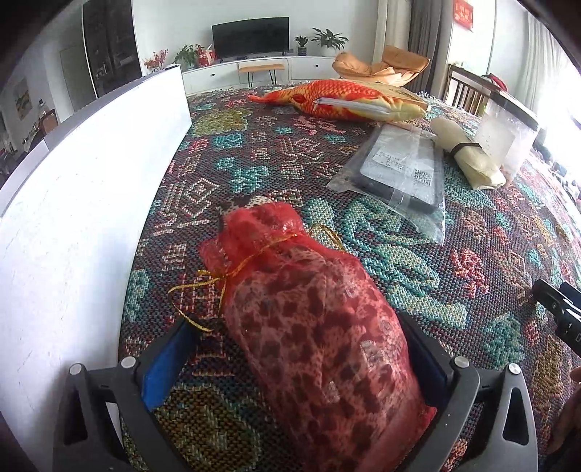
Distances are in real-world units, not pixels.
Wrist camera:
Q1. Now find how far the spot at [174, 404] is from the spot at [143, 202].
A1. About 15.3 centimeters.

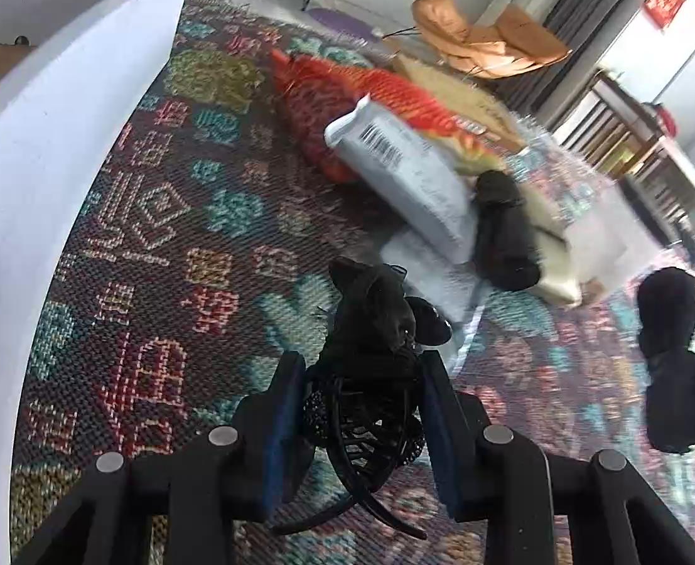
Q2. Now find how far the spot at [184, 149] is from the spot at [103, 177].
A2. About 6.1 centimeters.

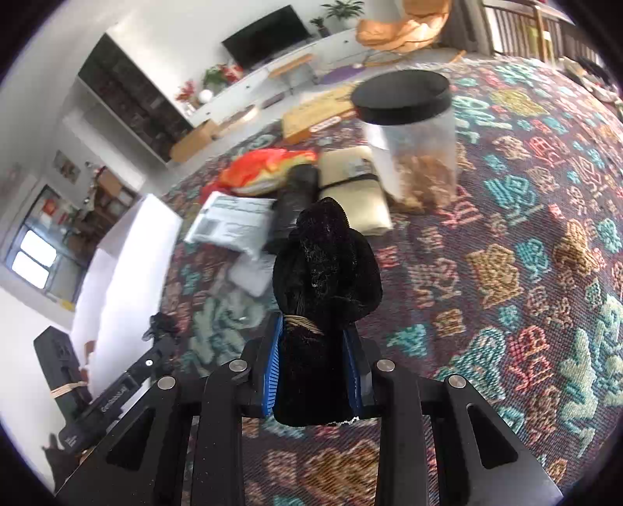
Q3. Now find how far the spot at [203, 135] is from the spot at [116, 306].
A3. About 266.7 centimeters.

